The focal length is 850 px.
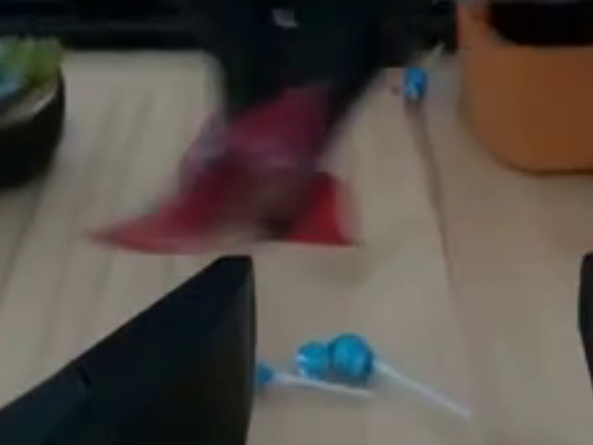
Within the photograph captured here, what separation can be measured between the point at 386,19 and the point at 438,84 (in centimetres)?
43.2

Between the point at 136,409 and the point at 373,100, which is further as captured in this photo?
the point at 373,100

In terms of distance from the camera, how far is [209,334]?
0.084 m

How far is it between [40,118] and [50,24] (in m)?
0.201

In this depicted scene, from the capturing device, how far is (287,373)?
441 mm

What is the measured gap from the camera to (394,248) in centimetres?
51.0

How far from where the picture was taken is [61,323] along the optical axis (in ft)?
1.534

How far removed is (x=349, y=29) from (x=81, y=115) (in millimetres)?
427

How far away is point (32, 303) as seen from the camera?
47.9cm

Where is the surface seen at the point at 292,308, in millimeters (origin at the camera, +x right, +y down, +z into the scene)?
(-2, 47, 474)

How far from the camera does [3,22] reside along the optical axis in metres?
0.696

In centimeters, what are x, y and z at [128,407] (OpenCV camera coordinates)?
(-1.3, 1.5, 7.0)

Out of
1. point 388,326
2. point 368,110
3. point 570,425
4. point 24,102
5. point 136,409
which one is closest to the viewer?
point 136,409

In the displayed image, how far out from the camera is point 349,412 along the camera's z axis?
1.388 ft

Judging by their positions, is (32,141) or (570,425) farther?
(32,141)

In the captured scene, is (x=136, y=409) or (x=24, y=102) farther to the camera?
(x=24, y=102)

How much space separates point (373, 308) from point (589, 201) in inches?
6.86

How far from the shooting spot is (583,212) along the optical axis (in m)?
0.534

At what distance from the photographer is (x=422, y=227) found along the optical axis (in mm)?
524

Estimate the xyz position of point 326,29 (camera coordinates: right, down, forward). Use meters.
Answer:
(0.008, -0.053, 0.229)

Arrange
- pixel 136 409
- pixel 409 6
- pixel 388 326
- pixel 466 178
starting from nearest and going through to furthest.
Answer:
pixel 136 409 < pixel 409 6 < pixel 388 326 < pixel 466 178

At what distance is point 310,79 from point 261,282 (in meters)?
0.269

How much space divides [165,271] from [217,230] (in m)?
0.294
